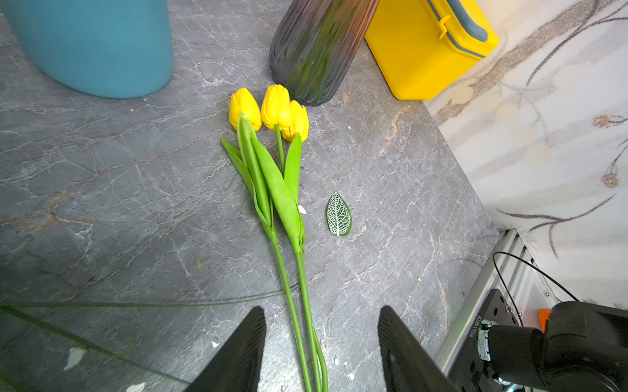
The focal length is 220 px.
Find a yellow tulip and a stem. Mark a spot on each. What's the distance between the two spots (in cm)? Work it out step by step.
Yellow tulip: pixel (243, 104), depth: about 22.2 cm
Stem: pixel (280, 142), depth: about 23.0 cm
Gap in the image plane: about 5.0 cm
Depth gap = 23.0 - 22.2 = 0.8 cm
Distance = sqrt(gap in the image plane^2 + depth gap^2) = sqrt(5.0^2 + 0.8^2) = 5.1 cm
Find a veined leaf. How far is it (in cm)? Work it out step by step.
Location: (339, 214)
Opposite edges: (333, 193), (343, 235)
Size in pixels = sqrt((343 - 333)^2 + (235 - 193)^2) = 43 px
True size: about 5.1 cm
Distance from the camera = focal length * true size / size in pixels = 220 * 5.1 / 43 = 26.1 cm
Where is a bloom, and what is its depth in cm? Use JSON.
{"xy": [299, 127], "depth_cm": 25.0}
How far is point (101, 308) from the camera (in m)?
0.146
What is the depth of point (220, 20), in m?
0.285
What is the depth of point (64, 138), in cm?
16.7
